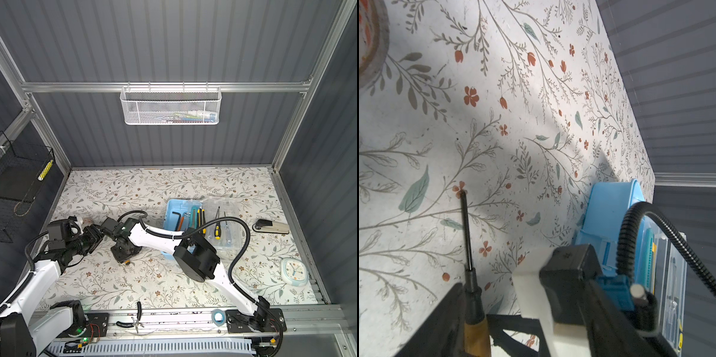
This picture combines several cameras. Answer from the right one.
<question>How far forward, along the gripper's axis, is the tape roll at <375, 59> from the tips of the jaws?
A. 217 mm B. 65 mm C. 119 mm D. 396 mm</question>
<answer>B</answer>
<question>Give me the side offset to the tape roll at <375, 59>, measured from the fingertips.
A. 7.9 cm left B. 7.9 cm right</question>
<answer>A</answer>
